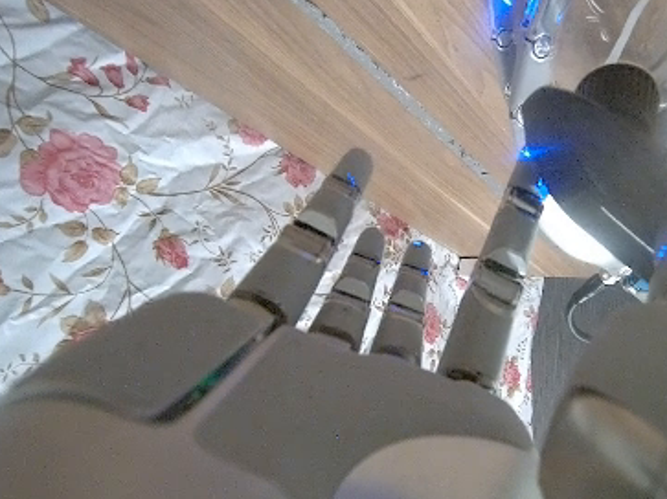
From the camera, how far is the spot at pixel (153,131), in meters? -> 0.554m.
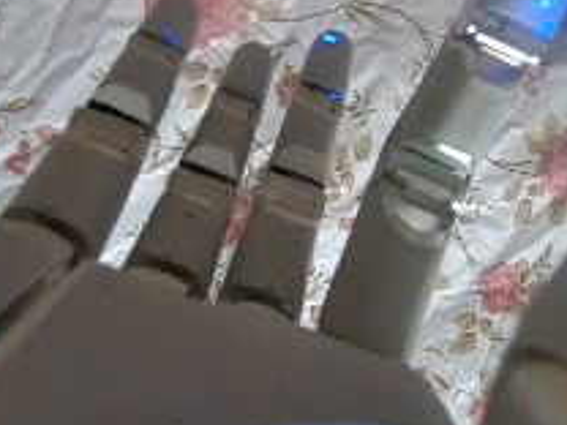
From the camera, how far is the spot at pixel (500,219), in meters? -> 0.578m.
